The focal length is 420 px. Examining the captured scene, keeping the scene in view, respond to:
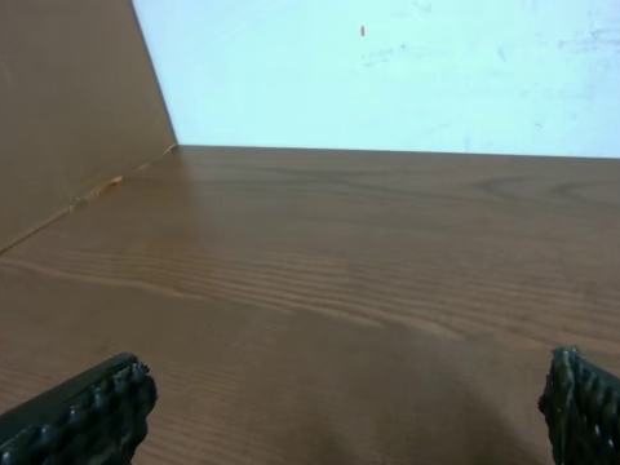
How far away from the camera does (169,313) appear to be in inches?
15.07

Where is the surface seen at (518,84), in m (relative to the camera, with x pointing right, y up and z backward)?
(0.265, 0.188, -0.507)

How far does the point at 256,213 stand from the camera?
0.512 m

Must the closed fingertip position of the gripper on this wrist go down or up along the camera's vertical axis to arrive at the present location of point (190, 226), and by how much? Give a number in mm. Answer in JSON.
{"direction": "up", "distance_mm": 41}

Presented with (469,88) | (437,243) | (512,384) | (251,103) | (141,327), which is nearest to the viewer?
(512,384)

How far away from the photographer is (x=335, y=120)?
62.8cm

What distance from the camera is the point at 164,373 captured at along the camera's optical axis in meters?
0.324

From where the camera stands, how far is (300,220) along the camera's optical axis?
1.592 ft

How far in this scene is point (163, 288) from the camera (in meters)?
0.414

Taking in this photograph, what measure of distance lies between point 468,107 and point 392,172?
13.5 cm

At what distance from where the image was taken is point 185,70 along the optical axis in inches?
26.46

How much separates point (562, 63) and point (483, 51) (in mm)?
95

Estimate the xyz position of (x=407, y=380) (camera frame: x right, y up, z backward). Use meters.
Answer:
(0.067, -0.101, -0.281)

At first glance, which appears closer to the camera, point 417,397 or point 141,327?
point 417,397

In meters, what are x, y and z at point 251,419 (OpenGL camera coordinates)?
(-0.038, -0.122, -0.279)

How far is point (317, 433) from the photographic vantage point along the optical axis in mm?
261

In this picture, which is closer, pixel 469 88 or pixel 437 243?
pixel 437 243

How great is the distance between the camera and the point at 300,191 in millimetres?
547

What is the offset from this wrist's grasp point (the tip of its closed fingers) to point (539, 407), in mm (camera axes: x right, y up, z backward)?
(134, -75, -152)

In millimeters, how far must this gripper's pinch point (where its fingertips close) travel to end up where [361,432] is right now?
186

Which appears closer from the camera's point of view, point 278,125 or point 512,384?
point 512,384

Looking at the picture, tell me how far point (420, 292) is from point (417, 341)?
5.5cm

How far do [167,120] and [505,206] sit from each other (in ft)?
1.832

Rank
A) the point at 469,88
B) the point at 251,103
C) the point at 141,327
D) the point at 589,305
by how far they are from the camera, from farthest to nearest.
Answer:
1. the point at 251,103
2. the point at 469,88
3. the point at 141,327
4. the point at 589,305

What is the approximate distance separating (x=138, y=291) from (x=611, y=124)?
1.899 ft

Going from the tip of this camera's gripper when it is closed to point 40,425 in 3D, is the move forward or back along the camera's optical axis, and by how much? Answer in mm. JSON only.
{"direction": "back", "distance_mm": 25}

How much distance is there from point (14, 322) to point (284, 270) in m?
0.247
